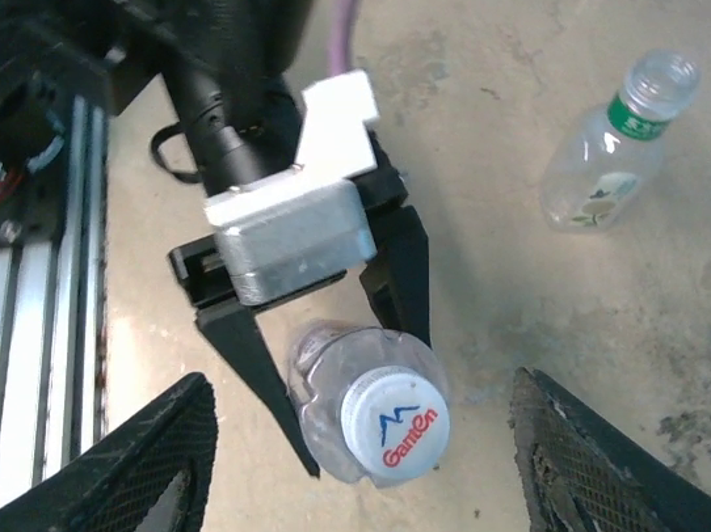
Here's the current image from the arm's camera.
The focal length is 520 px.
From the image, the width of the white cap is estimated at 0.03 meters.
The depth of the white cap is 0.15 meters.
Lengthwise, the short bottle at [605, 164] comes in at around 0.16 meters.
The span of the short bottle at [605, 164] from edge to edge is 0.06 meters.
The depth of the short bottle at [605, 164] is 0.36 meters.
